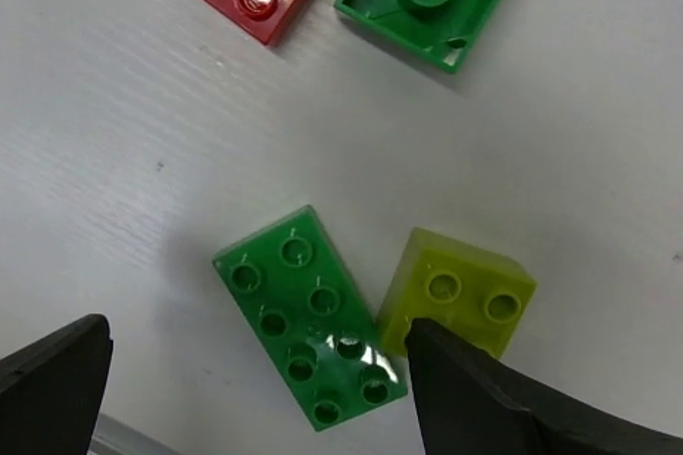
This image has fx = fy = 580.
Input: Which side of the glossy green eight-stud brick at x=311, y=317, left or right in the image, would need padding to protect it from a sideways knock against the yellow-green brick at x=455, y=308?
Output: right
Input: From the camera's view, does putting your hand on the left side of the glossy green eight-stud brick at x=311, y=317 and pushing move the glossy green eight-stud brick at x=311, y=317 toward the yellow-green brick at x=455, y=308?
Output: yes
